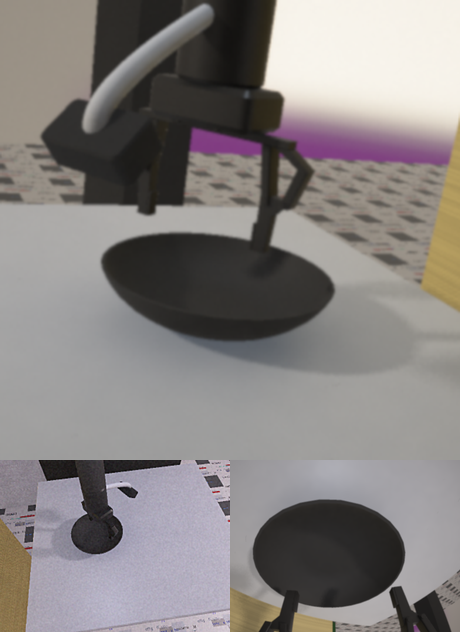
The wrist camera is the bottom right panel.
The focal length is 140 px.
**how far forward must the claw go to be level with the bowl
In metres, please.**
Around 0.06 metres forward.

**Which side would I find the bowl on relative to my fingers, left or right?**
I'm going with left.

